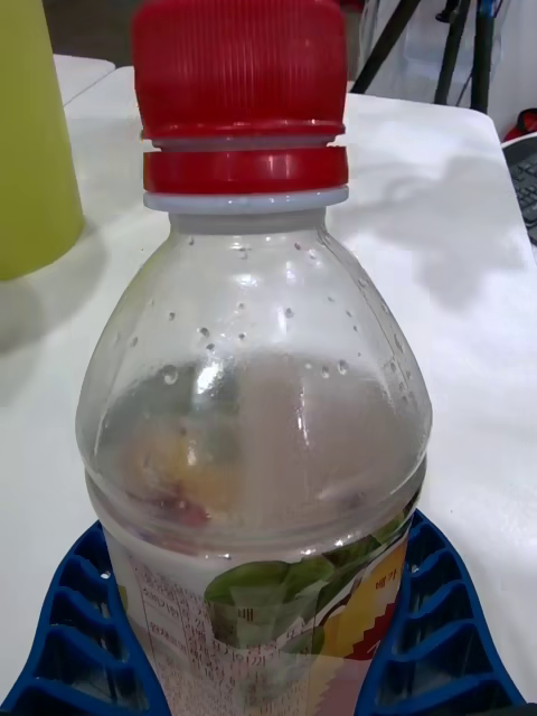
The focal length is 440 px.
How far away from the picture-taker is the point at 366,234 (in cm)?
43.9

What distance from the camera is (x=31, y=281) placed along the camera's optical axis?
37.0 centimetres

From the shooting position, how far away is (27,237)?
35.7 cm

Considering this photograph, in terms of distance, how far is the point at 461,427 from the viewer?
295 millimetres

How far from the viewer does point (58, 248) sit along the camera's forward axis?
0.386 meters

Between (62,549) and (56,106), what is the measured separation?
317 mm

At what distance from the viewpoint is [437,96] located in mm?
1291

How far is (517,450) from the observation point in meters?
0.285

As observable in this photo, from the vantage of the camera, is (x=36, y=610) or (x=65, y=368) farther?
(x=65, y=368)

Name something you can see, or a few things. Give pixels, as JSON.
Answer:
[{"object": "plastic bottle", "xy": [257, 425]}]

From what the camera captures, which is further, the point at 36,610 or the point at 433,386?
the point at 433,386

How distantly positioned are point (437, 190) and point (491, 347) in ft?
0.798

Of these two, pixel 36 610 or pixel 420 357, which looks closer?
pixel 36 610

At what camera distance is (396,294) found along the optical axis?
1.250 ft

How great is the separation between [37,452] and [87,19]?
13.019ft

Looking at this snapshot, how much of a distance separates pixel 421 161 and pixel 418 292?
0.258 meters

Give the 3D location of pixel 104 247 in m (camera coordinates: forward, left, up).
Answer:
(0.404, 0.150, 0.104)

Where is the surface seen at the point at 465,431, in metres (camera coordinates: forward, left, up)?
(0.293, -0.133, -0.048)
